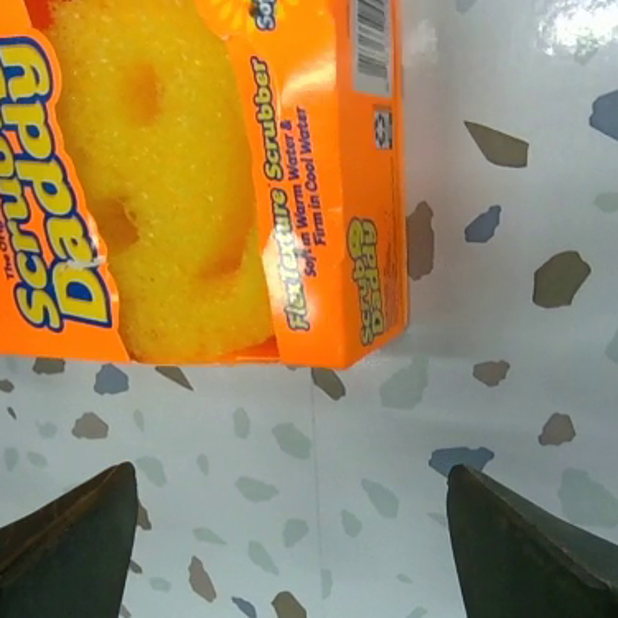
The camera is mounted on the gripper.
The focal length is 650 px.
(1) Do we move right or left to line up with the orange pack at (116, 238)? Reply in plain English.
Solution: Should be left.
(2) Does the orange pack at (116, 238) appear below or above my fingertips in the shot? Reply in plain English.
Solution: The orange pack at (116, 238) appears above the fingertips in the shot.
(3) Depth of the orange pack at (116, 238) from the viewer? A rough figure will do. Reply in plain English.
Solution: Close to 7 inches.
